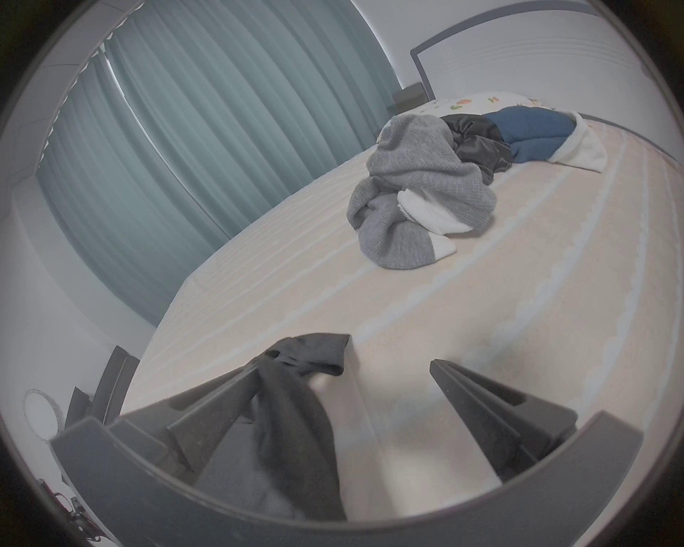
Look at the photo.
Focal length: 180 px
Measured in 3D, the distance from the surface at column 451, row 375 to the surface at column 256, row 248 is 57 centimeters.
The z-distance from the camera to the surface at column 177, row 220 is 109 centimeters.
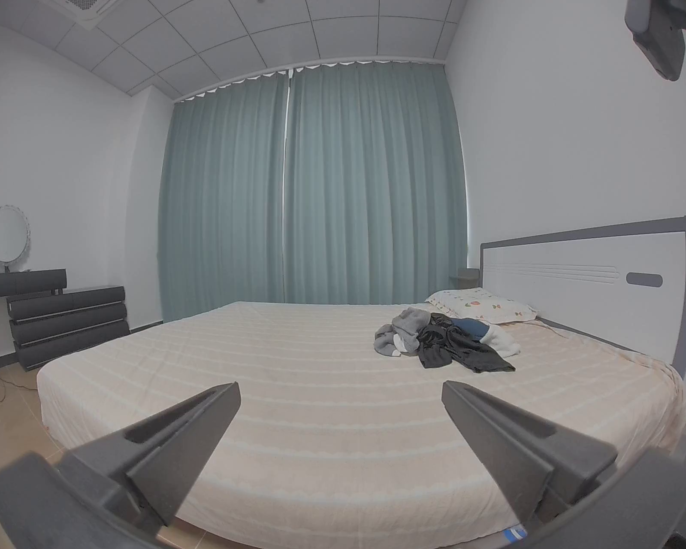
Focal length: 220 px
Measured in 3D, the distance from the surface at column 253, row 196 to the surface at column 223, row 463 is 213 centimeters.
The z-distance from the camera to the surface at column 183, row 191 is 206 centimeters.
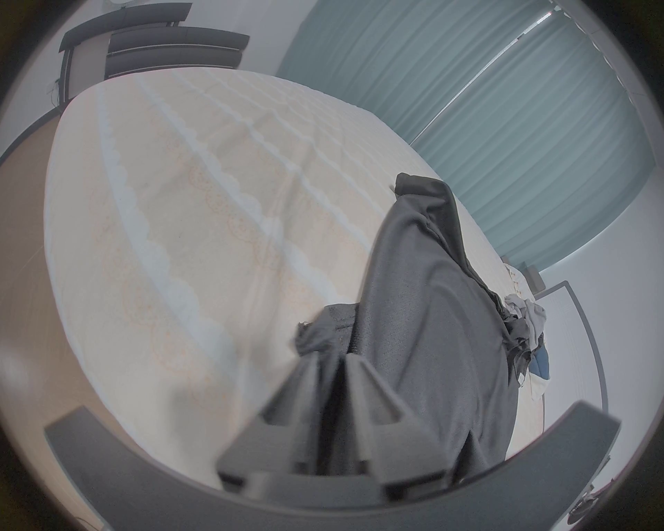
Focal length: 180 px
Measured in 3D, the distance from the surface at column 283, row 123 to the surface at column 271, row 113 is 4 centimeters.
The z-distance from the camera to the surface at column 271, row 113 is 22 centimeters.
